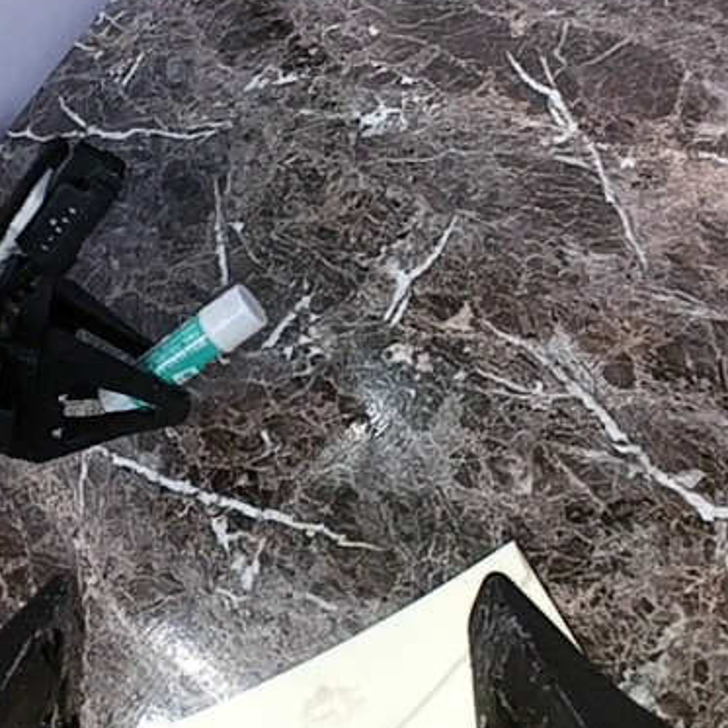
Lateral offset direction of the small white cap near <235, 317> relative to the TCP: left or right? Left.
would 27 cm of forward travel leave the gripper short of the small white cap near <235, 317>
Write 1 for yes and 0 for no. 0
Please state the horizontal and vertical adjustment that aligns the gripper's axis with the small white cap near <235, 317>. 1.9 cm left, 6.1 cm down.
